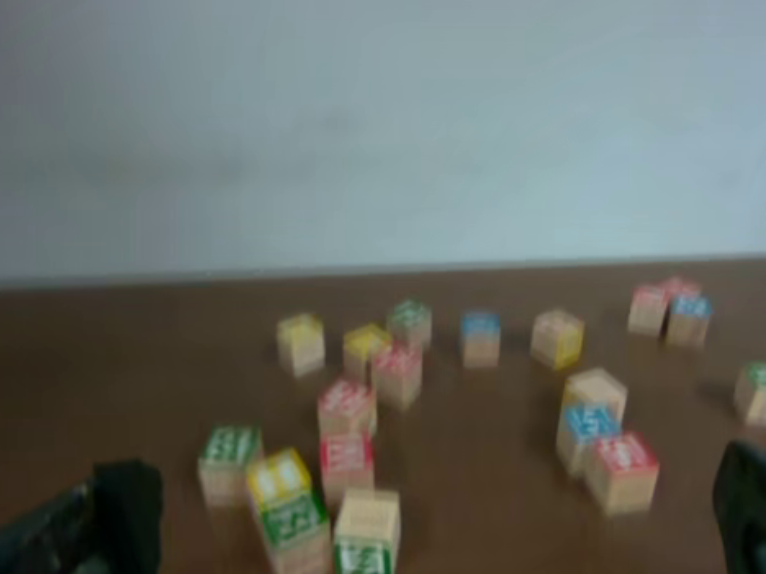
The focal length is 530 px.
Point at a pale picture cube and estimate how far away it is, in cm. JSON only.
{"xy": [586, 424], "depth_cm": 34.0}
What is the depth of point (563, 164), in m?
0.59
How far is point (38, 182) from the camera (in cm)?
56.4
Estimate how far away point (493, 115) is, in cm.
56.3
